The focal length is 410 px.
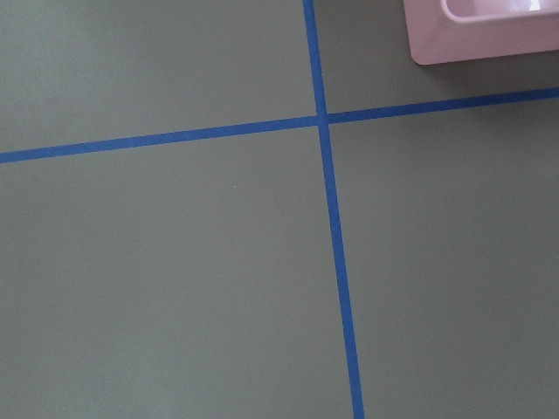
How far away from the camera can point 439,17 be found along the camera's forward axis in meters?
0.298

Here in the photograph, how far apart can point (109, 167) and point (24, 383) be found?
8.76 inches

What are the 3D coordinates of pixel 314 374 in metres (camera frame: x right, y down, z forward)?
(0.032, 0.153, 0.382)

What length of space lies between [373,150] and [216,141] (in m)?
0.151

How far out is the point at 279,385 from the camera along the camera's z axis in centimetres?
38.2

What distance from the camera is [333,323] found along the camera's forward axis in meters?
0.383

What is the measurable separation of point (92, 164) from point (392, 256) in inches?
11.87

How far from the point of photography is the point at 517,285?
382mm

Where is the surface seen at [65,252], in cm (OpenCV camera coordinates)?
(-20.6, 3.9, 39.0)

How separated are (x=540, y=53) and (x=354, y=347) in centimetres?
33.5

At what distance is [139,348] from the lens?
1.264ft

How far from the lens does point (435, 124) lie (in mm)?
389

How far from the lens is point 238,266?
1.269ft

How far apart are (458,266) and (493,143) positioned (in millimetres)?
122

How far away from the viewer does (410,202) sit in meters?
0.387

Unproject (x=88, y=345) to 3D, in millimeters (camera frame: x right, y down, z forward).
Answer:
(-182, 127, 386)

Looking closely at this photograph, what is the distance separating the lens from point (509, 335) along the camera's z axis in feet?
1.248

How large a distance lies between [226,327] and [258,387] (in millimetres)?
63
